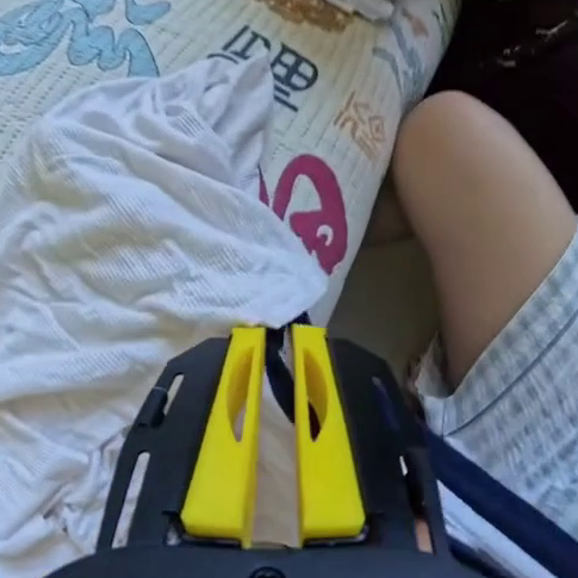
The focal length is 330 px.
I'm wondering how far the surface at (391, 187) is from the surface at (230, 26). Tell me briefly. 11 inches or so.
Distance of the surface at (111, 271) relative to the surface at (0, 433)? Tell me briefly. About 6 inches.
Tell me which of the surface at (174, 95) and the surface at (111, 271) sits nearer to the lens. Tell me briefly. That's the surface at (111, 271).
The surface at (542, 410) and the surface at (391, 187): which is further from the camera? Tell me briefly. The surface at (391, 187) is the more distant one.
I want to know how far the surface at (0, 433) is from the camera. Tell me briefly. Around 7 inches.
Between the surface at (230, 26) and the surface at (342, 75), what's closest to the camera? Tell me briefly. It's the surface at (230, 26).
